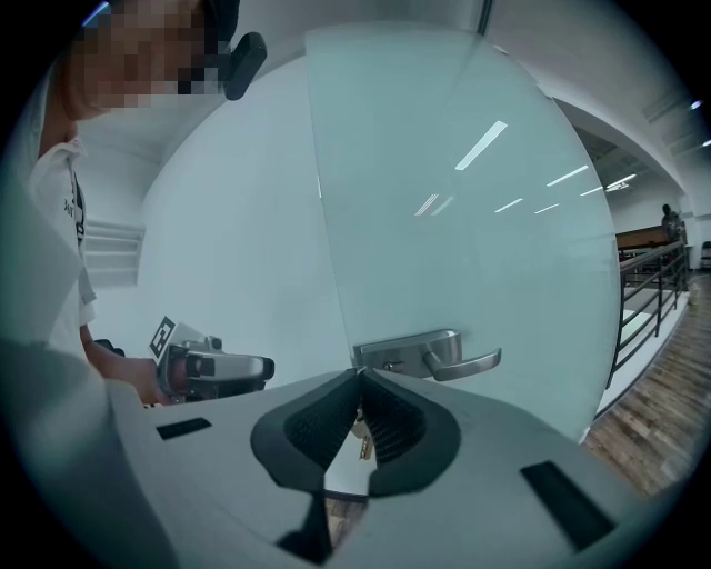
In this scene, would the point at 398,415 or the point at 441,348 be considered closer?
the point at 398,415

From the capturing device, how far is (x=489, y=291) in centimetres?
24.6

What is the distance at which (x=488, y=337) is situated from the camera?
0.811ft

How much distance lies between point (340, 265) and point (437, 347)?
20.0 cm

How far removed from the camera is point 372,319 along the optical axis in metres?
0.262

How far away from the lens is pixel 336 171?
26.6 cm

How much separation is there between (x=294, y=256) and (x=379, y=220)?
157mm

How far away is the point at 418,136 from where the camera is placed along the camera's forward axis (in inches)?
9.96

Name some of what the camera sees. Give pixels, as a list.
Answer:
- brass key (362, 438)

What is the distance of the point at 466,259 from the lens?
0.247 m

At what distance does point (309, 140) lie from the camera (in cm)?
28.1

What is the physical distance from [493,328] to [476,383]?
112mm

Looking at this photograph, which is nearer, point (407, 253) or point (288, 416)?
point (288, 416)

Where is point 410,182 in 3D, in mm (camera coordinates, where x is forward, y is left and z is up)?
(255, -90, 176)

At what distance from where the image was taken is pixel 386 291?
0.848 feet

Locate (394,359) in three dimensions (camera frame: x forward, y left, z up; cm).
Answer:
(24.7, -5.8, -11.6)

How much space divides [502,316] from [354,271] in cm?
27.8

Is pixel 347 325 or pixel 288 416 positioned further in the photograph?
pixel 347 325
